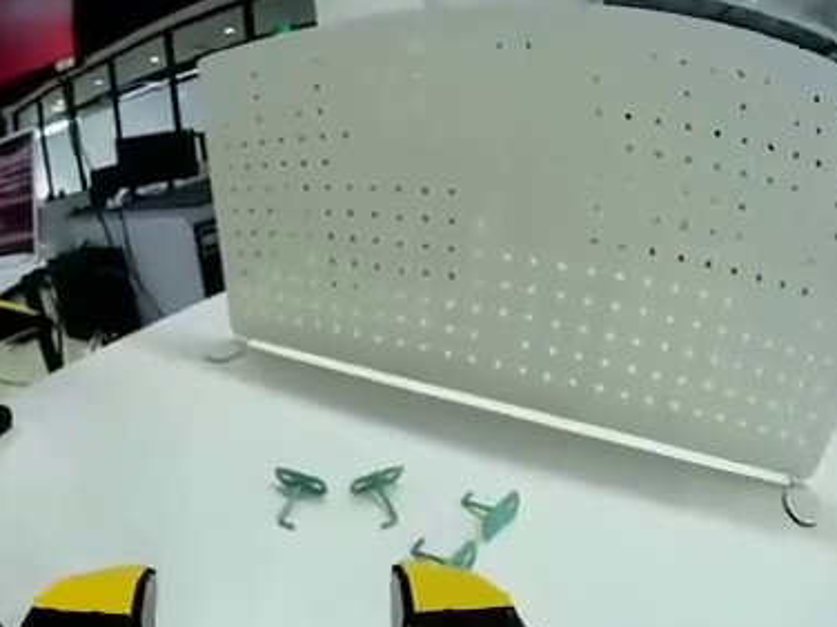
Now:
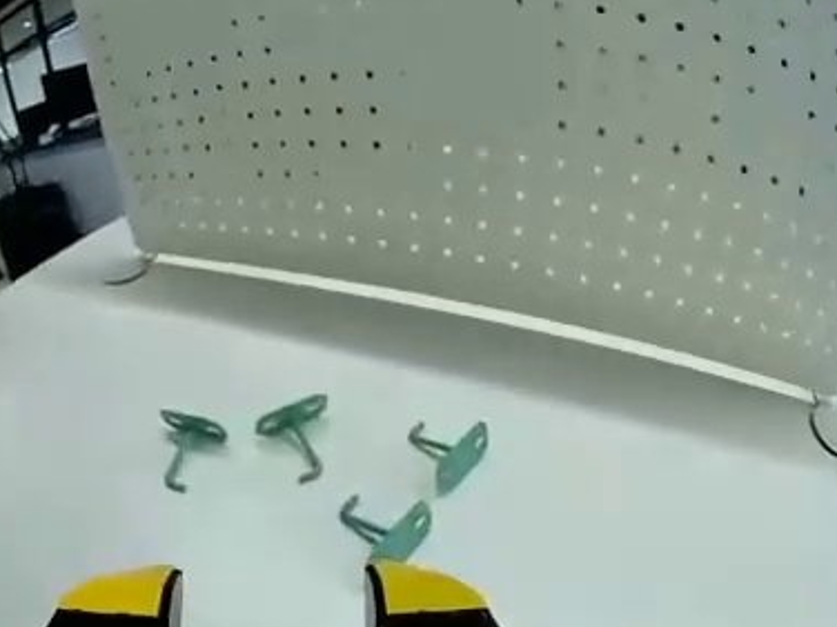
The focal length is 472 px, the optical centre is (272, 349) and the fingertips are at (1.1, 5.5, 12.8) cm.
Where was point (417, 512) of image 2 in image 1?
[466, 550]
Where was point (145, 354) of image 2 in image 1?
[248, 424]
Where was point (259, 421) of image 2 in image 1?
[353, 482]
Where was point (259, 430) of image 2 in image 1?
[352, 488]
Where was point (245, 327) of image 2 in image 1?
[324, 409]
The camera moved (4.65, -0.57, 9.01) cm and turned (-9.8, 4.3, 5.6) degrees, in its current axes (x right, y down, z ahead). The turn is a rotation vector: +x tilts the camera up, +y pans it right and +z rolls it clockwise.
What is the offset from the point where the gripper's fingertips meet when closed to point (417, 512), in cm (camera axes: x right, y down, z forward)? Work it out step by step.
In image 1: (466, 550)
Lens distortion: too large to triangulate
Estimated depth ≈ 19.6 cm
Right of the camera ≈ 6.5 cm
Down from the camera ≈ 7.3 cm
Offset = (right, down, depth) − fingertips = (6.5, 7.3, 19.6) − (1.1, 5.5, 12.8) = (5.4, 1.8, 6.8) cm
Between the fingers? no
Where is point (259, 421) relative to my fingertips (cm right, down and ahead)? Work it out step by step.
In image 1: (353, 482)
Lens distortion: small
Without the rotation = (353, 482) rotated by (9.8, -4.3, -5.6) degrees = (323, 391)
Disparity in x = 323 − 259 = 64 px
Pixels from centre = 323 − 272 = 51 px
Depth = (focal length × move right − pixels from centre × move ahead) / disparity = (472 × 4.65 − 51 × 9.01) / 64 = (2194.8 − 459.51) / 64 = 1735.29 / 64 = 27.1 cm
Right of the camera = (x − centre x) × depth / focal length = (259 − 272) × 27.1 / 472 = -0.7 cm
Down from the camera = (y − centre y) × depth / focal length = (421 − 349) × 27.1 / 472 = 4.1 cm
Offset = (right, down, depth) − fingertips = (-0.7, 4.1, 27.1) − (1.1, 5.5, 12.8) = (-1.8, -1.4, 14.3) cm
Between the fingers? no
